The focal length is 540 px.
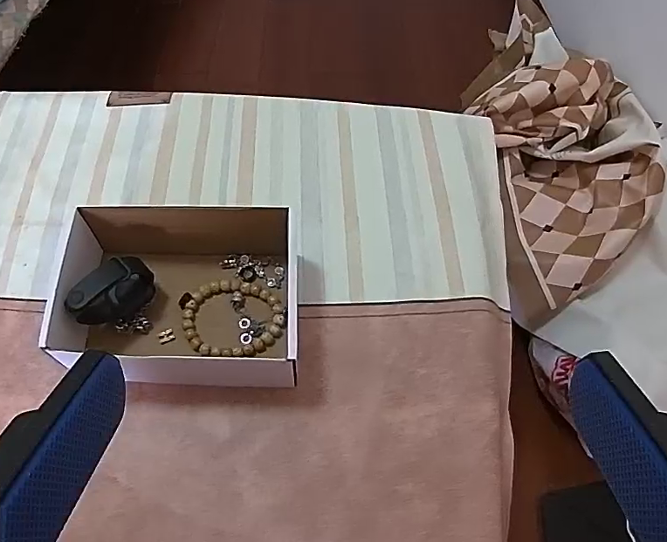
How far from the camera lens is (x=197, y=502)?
14.38 inches

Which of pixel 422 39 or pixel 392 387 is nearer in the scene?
pixel 392 387

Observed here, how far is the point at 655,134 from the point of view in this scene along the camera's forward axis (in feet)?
2.46

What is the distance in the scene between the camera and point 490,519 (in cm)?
36.7

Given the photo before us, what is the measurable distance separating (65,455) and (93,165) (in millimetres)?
478

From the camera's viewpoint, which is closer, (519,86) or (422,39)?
(519,86)

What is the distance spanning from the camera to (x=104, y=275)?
1.239 ft

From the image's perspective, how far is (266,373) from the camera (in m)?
0.37

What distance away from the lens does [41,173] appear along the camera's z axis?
0.49 m

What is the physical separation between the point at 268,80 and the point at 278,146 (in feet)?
2.44

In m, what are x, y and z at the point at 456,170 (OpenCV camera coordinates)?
(0.121, -0.097, 0.515)

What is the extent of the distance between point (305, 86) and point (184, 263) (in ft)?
2.74

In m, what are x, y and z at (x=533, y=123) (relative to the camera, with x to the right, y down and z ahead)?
(0.333, -0.239, 0.827)

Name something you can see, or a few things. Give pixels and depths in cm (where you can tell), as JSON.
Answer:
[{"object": "crumpled checked cloth", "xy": [576, 167], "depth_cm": 82.2}, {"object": "wooden bead bracelet", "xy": [231, 316]}, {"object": "shallow open cardboard box", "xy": [175, 370], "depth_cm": 36.7}, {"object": "table", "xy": [262, 481], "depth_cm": 37.6}]

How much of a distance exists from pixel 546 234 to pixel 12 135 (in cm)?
75.8

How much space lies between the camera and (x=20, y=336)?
0.41 meters

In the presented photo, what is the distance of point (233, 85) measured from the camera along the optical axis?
1.17 meters

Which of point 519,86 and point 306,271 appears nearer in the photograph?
point 306,271
